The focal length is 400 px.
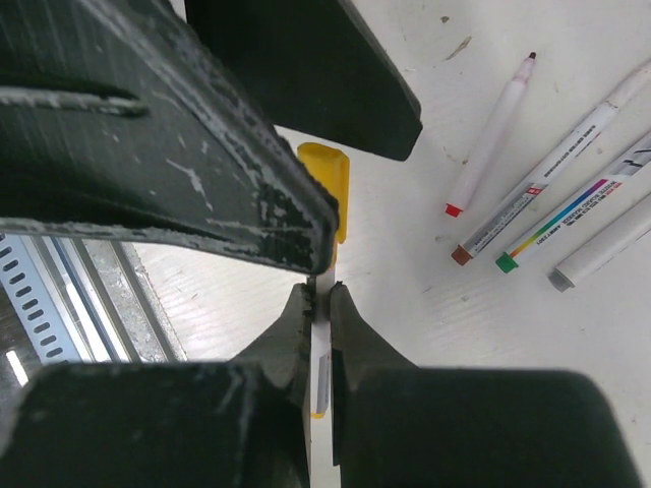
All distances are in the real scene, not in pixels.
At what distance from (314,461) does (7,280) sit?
26.8 cm

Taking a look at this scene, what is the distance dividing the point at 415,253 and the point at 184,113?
181mm

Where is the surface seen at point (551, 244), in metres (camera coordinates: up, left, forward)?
(0.001, -0.117, 0.204)

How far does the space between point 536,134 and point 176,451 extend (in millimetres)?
217

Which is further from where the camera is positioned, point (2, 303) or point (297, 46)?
point (2, 303)

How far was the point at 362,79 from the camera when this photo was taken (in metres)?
0.10

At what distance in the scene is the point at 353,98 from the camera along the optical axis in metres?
0.11

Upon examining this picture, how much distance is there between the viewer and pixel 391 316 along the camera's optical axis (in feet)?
0.76

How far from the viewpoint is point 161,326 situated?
0.900 ft

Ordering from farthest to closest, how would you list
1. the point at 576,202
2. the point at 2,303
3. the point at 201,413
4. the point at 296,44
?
1. the point at 2,303
2. the point at 576,202
3. the point at 296,44
4. the point at 201,413

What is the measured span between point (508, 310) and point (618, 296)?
5.3 centimetres

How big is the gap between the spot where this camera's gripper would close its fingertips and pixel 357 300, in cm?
8.8

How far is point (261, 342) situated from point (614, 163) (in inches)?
7.50

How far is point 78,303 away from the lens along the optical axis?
288mm

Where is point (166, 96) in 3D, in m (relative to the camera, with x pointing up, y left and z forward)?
(0.021, 0.023, 0.056)

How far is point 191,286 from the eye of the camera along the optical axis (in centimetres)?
26.0

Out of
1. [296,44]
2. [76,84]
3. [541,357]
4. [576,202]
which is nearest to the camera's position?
[76,84]

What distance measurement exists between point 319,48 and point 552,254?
166mm

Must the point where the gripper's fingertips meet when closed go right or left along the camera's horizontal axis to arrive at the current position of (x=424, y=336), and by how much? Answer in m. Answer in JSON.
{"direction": "right", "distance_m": 0.058}

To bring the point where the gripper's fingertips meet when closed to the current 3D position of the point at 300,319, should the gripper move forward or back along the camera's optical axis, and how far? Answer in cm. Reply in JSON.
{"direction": "back", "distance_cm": 4.3}

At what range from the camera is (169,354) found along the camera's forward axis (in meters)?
0.28

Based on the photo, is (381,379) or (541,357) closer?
(381,379)

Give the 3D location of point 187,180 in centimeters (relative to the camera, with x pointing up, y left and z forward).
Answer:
(1.1, 2.2, 6.3)

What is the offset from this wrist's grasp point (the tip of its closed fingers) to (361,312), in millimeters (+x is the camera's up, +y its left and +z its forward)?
(-21, -22, 85)

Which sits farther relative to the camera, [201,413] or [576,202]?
[576,202]

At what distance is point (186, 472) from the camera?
3.0cm

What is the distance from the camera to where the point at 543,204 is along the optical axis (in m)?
0.20
